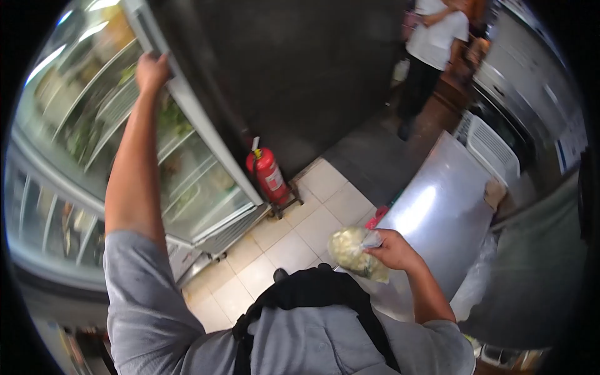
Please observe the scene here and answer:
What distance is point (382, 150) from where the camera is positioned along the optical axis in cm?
166.1

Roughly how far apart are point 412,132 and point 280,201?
4.915ft

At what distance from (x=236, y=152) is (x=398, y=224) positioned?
1046 millimetres

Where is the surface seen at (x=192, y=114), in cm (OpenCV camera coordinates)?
(-29.3, -21.9, 43.2)

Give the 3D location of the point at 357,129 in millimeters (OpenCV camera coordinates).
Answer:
(546, -622, 1702)

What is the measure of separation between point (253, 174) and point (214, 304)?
1142 millimetres

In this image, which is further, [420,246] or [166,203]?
[166,203]

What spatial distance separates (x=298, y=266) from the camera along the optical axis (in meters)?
1.291

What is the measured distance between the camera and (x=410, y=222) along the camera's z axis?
0.584m

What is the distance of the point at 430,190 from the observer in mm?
605

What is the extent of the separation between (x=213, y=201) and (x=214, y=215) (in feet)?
0.341

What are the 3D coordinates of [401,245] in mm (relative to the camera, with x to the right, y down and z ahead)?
(200, 100, 335)

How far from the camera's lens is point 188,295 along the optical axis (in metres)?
1.319

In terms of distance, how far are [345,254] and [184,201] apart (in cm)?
81.7

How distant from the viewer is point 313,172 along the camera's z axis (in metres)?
1.611

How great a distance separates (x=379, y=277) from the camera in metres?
0.457

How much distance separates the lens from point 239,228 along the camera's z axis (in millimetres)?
1203

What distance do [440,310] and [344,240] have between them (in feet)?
0.950

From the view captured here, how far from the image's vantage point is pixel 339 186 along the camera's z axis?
150.9 centimetres
